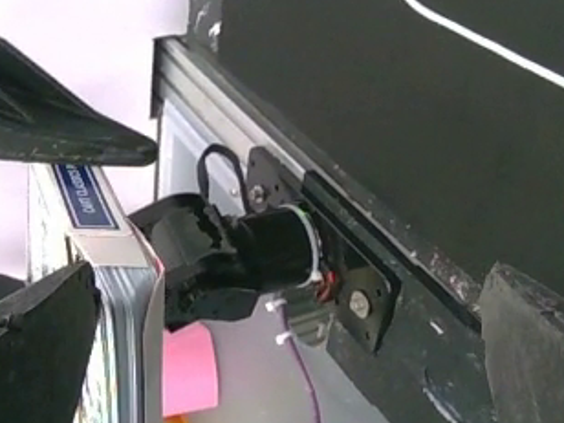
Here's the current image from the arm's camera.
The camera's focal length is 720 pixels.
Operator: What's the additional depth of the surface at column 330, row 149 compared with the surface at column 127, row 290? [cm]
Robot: about 35.2 centimetres
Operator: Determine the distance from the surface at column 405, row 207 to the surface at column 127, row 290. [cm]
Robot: about 31.4 centimetres
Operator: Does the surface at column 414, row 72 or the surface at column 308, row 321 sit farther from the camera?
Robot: the surface at column 308, row 321
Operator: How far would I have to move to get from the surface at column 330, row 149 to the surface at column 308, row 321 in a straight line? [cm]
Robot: about 15.7 centimetres
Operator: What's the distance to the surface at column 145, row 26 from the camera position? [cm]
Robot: about 73.4 centimetres
